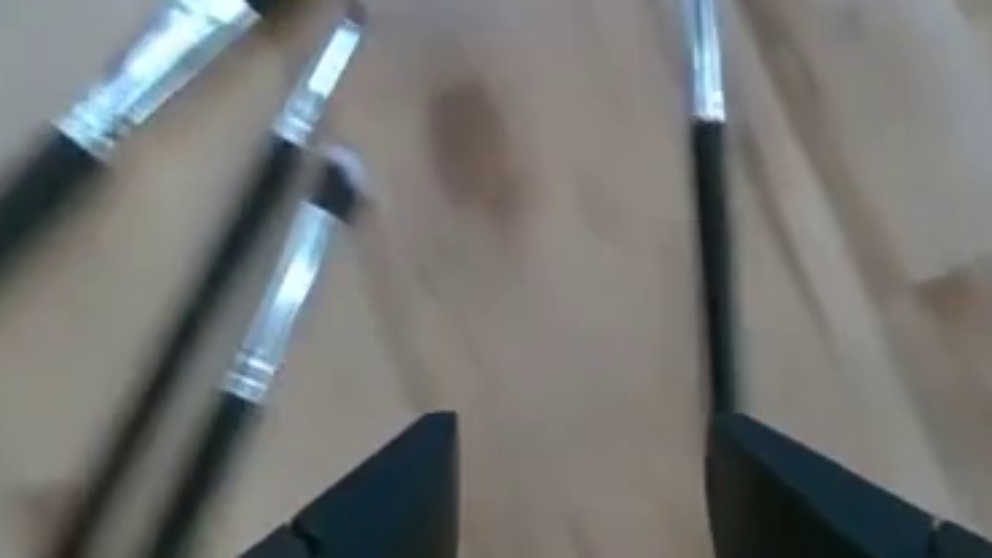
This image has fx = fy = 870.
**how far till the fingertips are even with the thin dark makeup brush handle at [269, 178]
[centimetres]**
That'd be 8.6 centimetres.

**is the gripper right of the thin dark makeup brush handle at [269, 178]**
Yes

